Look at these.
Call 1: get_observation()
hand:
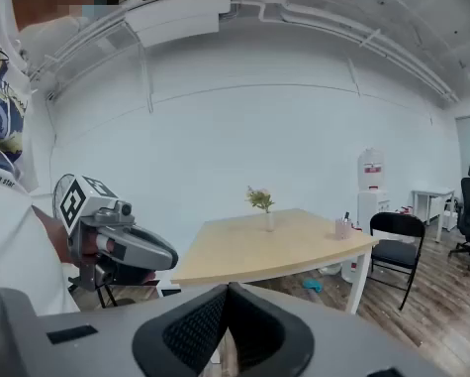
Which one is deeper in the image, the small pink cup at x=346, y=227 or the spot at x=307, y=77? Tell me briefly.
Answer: The spot at x=307, y=77 is more distant.
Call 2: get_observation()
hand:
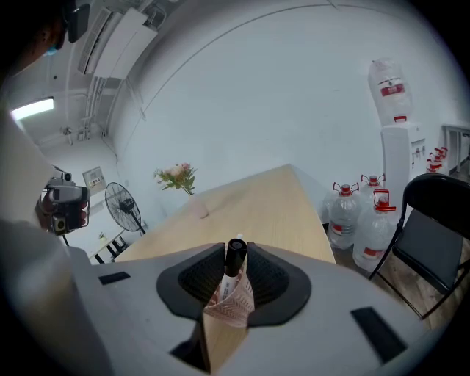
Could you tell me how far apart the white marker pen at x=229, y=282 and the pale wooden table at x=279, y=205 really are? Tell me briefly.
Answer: That's roughly 0.30 metres.
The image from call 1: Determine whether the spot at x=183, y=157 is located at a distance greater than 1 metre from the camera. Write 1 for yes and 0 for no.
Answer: 1
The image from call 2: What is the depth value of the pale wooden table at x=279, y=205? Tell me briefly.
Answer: Approximately 0.36 metres.
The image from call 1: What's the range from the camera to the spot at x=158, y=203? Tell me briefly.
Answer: 1.51 metres from the camera.
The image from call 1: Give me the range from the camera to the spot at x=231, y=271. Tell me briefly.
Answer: It's about 0.55 metres away.
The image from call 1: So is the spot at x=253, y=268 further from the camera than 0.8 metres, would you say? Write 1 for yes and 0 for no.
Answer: 0
